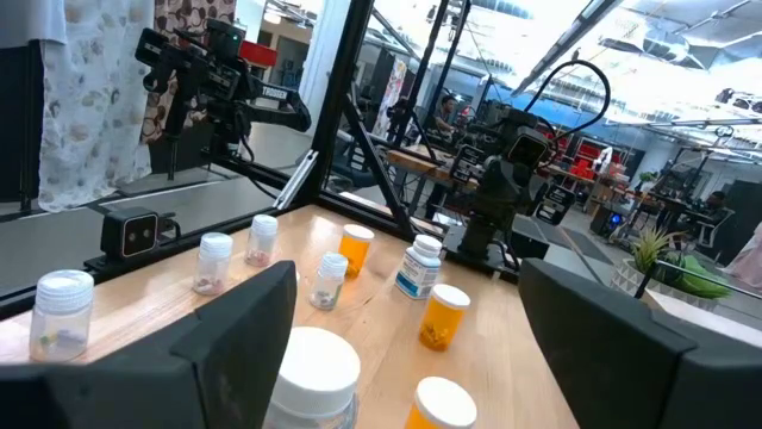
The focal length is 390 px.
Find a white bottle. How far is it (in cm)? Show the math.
Position in the image: (417, 275)
Edges: (410, 295), (431, 237)
Apparent size = sqrt((431 - 410)**2 + (295 - 237)**2) = 62 px
True size ~ 8.9 cm
Distance = focal length * true size / apparent size = 390 * 8.9 / 62 = 56.0 cm
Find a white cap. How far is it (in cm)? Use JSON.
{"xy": [445, 404], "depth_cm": 27.4}
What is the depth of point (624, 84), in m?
4.587
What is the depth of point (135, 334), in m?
0.330
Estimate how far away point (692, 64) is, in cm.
435.8
